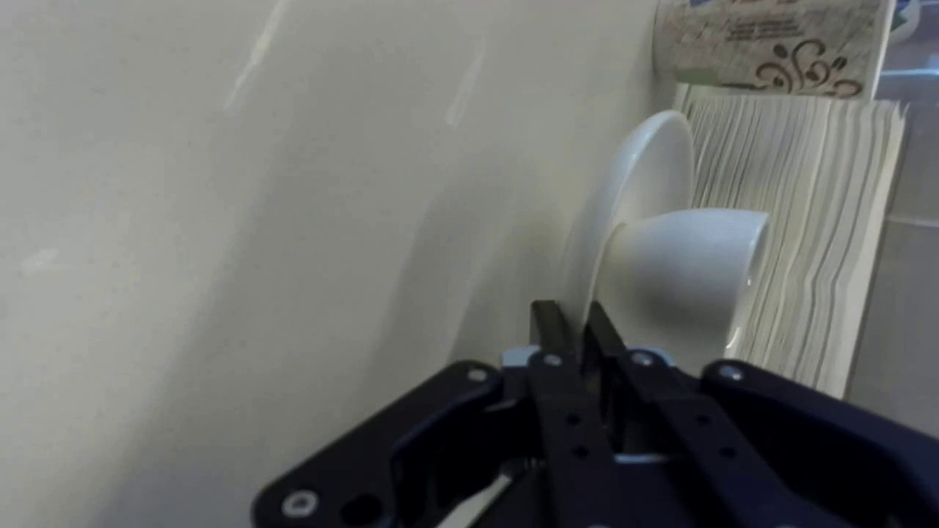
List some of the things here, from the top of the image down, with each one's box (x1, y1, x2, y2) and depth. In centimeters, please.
1. stack of paper napkins: [679, 95, 904, 397], 35.0 cm
2. white cup: [594, 209, 768, 373], 16.8 cm

